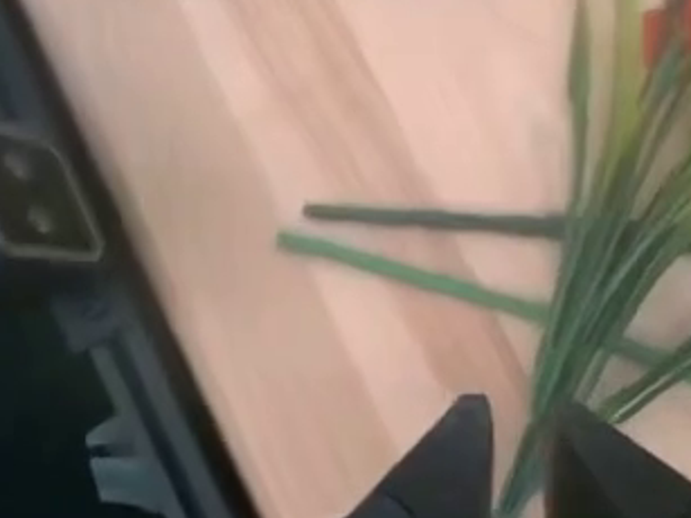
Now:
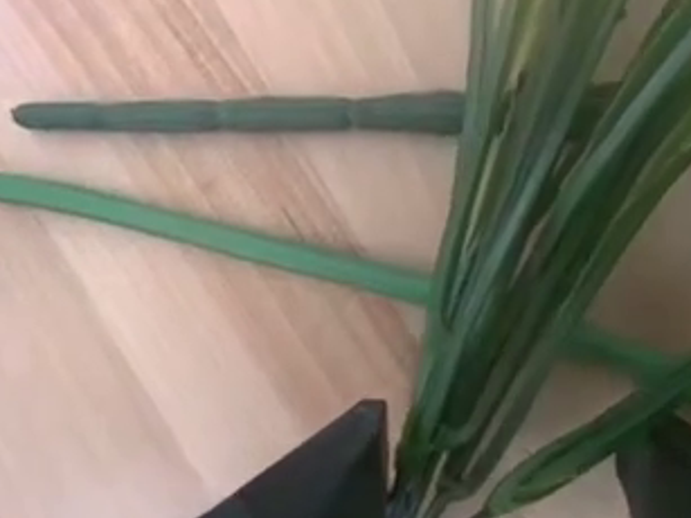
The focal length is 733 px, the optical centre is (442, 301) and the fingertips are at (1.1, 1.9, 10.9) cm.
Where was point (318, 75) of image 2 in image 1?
[464, 202]
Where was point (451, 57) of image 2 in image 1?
[528, 200]
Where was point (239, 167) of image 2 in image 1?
[422, 245]
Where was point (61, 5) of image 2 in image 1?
[337, 159]
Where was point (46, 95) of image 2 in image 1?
[320, 200]
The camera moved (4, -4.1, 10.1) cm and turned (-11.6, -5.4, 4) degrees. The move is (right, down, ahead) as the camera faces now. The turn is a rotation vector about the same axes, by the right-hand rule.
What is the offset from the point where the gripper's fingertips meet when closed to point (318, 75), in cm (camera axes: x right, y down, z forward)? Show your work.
Match in image 1: (464, 202)
Lens distortion: small
Corrected for the turn = (464, 202) rotated by (11.6, 5.4, -4) degrees = (524, 39)
Disparity in x = 524 − 318 = 206 px
Pixels from centre = 524 − 442 = 82 px
Depth = (focal length × move right − pixels from centre × move ahead) ÷ disparity = (733 × 4 − 82 × 10.1) ÷ 206 = (2932 − 828.2) ÷ 206 = 2103.8 ÷ 206 = 10.2 cm
Right of the camera = (x − centre x) × depth ÷ focal length = (318 − 442) × 10.2 ÷ 733 = -1.7 cm
Down from the camera = (y − centre y) × depth ÷ focal length = (75 − 301) × 10.2 ÷ 733 = -3.1 cm
From the fingertips = (right, down, depth) − fingertips = (-1.7, -3.1, 10.2) − (1.1, 1.9, 10.9) = (-2.8, -5.0, -0.7) cm
If I closed now, would that point be between the fingertips? no
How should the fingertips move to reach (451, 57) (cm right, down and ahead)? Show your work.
Match in image 1: (528, 200)
Lens distortion: small
Corrected for the turn = (528, 200) rotated by (11.6, 5.4, -4) degrees = (592, 30)
Disparity in x = 592 − 451 = 141 px
Pixels from centre = 592 − 442 = 150 px
Depth = (focal length × move right − pixels from centre × move ahead) ÷ disparity = (733 × 4 − 150 × 10.1) ÷ 141 = (2932 − 1515) ÷ 141 = 1417 ÷ 141 = 10.0 cm
Right of the camera = (x − centre x) × depth ÷ focal length = (451 − 442) × 10.0 ÷ 733 = 0.1 cm
Down from the camera = (y − centre y) × depth ÷ focal length = (57 − 301) × 10.0 ÷ 733 = -3.3 cm
From the fingertips = (right, down, depth) − fingertips = (0.1, -3.3, 10.0) − (1.1, 1.9, 10.9) = (-1.0, -5.2, -0.9) cm
If I closed now, would that point be between the fingertips? no
